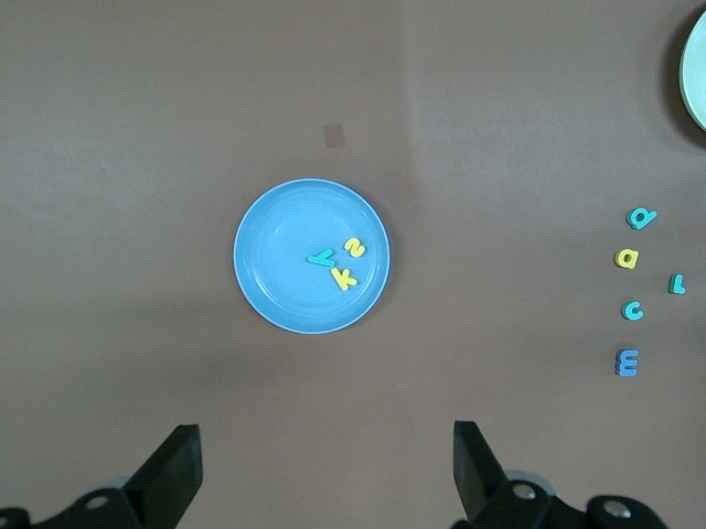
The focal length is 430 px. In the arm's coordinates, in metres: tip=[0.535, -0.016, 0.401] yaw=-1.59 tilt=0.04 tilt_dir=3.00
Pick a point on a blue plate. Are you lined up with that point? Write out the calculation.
Blue plate: pixel (307, 217)
Going straight down, the gripper lands at: (350, 276)
Gap right in the picture ≈ -0.055 m
Gap up in the picture ≈ 0.078 m
Picture right, in the arm's axes = (cos(yaw), sin(yaw)) = (cos(-1.59), sin(-1.59)) = (-0.019, -1.000)
Picture up, in the arm's axes = (-sin(yaw), cos(yaw)) = (1.000, -0.019)
Move = gap right · picture right + gap up · picture up = -0.055 · (-0.019, -1.000) + 0.078 · (1.000, -0.019) = (0.079, 0.054) m
Goal = tip + move = (0.535, -0.016) + (0.079, 0.054) = (0.614, 0.038) m
Distance to move = √(0.079² + 0.054²) = 0.096 m
Lined up (within 0.02 m)? 0.096 ≥ 0.02, so no
